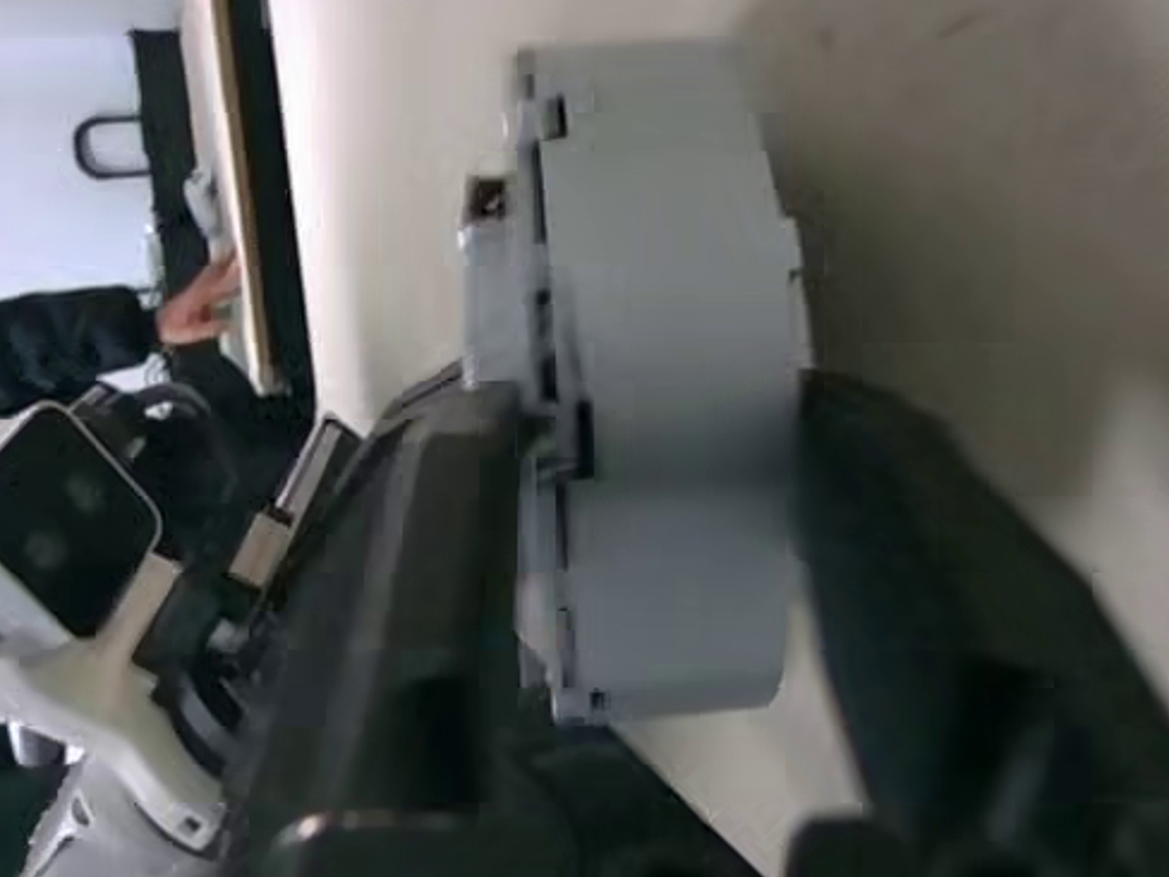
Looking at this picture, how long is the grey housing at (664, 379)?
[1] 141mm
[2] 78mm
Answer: 2
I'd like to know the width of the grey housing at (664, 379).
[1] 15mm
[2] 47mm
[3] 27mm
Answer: 3
